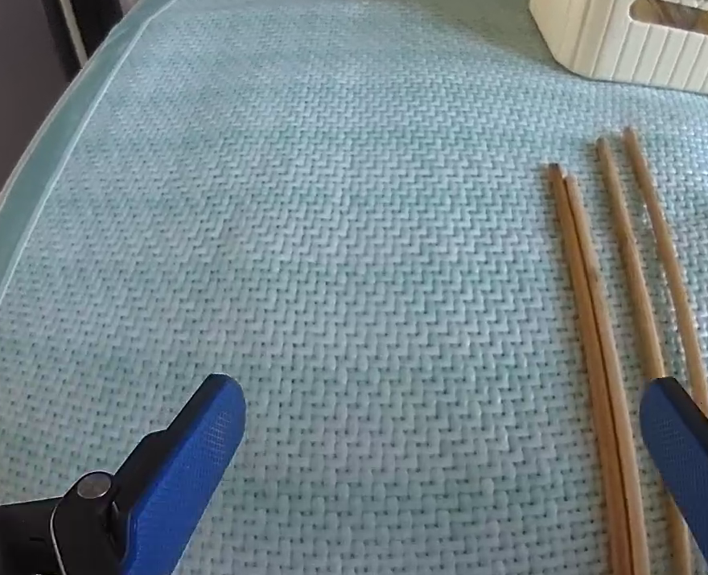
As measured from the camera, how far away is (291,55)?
30.1cm

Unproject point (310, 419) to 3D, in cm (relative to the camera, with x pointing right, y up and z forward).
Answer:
(-1.6, -4.6, 16.9)

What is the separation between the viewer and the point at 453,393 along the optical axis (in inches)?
6.73

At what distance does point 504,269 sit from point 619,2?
0.19 meters

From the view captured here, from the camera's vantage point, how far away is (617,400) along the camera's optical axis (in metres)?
0.16

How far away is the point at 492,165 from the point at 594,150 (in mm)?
63

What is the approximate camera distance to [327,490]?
0.506 ft

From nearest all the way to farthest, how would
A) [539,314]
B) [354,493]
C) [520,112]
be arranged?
[354,493], [539,314], [520,112]

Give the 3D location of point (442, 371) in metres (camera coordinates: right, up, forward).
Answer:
(0.031, -0.030, 0.176)

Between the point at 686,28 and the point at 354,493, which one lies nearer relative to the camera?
the point at 354,493

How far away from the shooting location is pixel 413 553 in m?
0.14

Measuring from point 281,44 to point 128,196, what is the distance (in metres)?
0.15

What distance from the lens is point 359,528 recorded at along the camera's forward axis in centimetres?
14.6

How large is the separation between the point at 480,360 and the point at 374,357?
0.04 metres

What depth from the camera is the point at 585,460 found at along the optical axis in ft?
0.49

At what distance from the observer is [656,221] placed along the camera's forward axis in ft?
0.66

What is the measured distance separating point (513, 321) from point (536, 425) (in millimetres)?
43

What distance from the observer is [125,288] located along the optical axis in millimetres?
204

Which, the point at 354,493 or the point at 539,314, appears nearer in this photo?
the point at 354,493

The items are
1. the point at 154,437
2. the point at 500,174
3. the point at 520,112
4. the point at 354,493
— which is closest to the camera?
the point at 154,437

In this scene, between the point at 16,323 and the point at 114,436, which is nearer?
the point at 114,436

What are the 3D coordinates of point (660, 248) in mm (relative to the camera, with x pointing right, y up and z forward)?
(139, 16, 196)

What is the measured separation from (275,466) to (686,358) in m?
0.16
